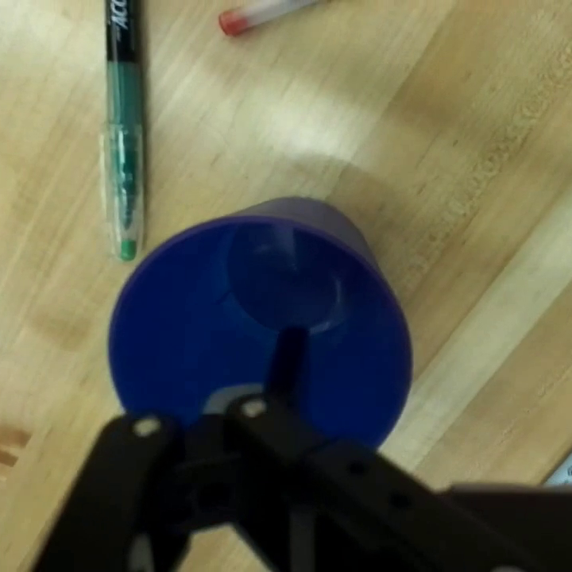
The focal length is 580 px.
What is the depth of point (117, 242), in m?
0.24
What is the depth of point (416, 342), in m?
0.26
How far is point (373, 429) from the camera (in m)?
0.18
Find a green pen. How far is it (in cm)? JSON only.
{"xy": [125, 151], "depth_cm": 22.9}
